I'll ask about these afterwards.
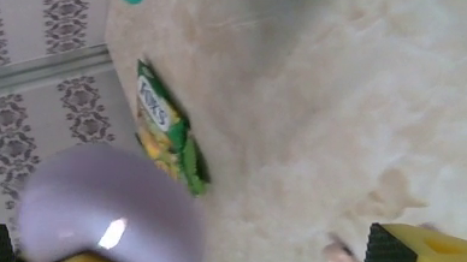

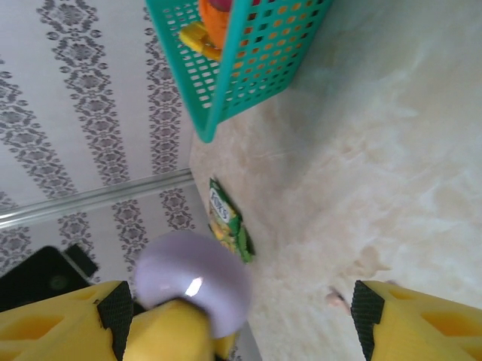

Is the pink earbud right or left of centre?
right
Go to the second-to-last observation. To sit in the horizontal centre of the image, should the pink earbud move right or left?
left
